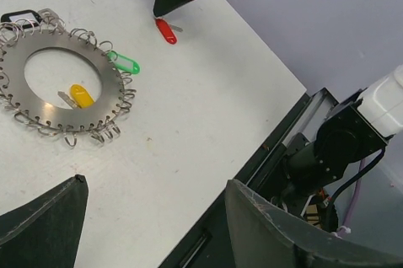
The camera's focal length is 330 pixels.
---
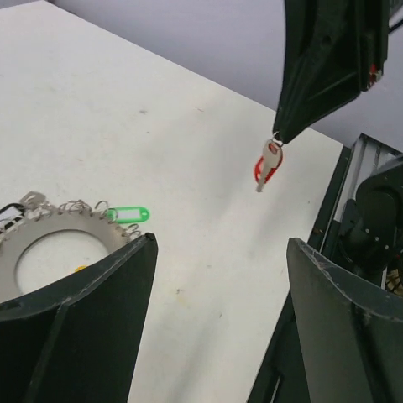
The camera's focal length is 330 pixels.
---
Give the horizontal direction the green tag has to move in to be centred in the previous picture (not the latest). right
